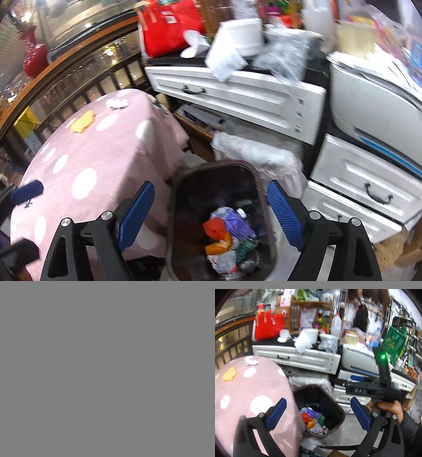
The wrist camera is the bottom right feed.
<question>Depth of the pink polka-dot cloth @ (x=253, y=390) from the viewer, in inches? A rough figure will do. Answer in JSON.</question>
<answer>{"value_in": 8}</answer>
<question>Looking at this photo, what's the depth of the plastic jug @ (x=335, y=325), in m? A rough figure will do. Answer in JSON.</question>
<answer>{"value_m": 0.51}</answer>
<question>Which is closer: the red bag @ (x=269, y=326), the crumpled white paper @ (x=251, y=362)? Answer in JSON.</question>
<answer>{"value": "crumpled white paper"}</answer>
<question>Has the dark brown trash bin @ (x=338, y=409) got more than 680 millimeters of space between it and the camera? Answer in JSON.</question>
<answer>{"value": false}</answer>
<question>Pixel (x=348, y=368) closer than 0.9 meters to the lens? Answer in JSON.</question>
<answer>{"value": true}</answer>
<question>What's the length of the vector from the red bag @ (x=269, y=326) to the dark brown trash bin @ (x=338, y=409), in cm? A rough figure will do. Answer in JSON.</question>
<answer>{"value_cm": 74}</answer>
